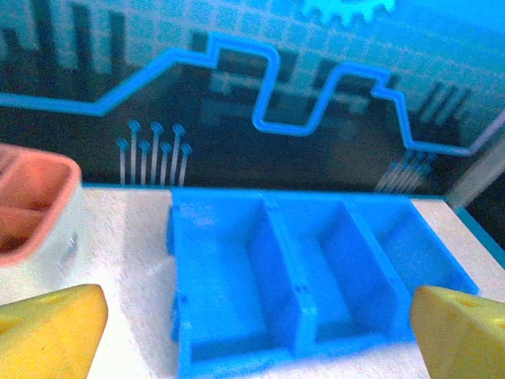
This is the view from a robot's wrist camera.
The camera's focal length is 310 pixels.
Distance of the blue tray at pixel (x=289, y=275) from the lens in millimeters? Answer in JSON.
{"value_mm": 397}
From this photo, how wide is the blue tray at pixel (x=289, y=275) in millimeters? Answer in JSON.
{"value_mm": 252}
